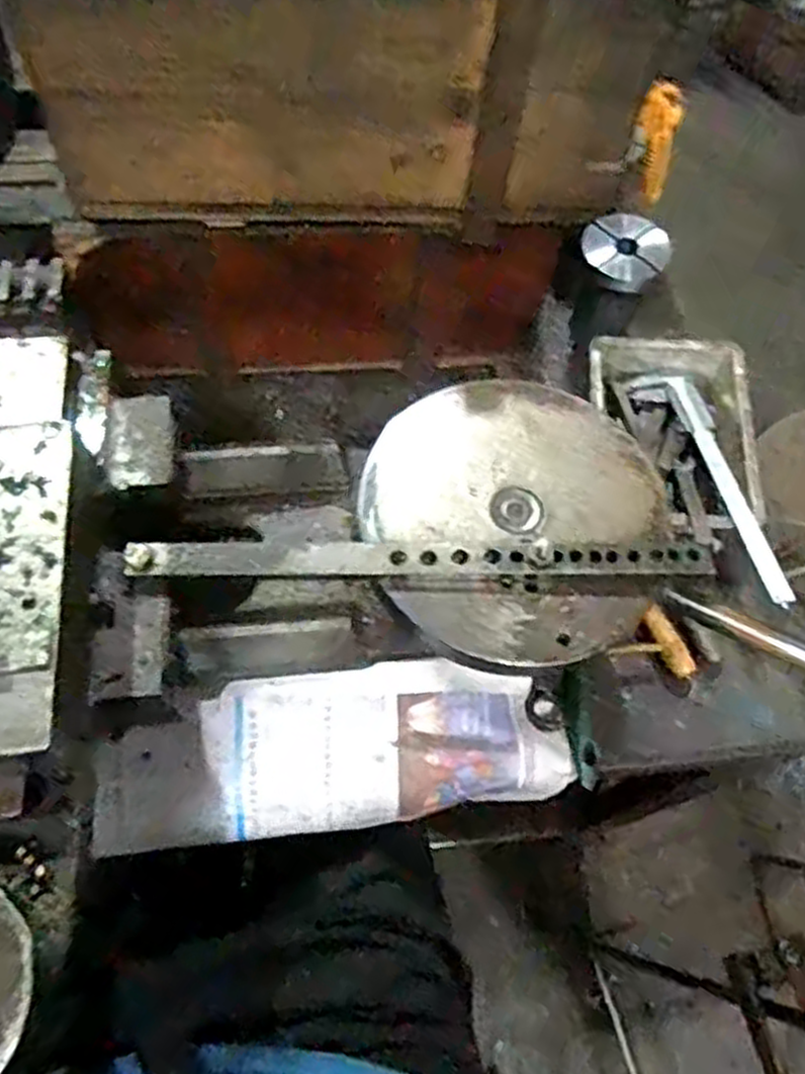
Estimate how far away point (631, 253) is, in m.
0.654
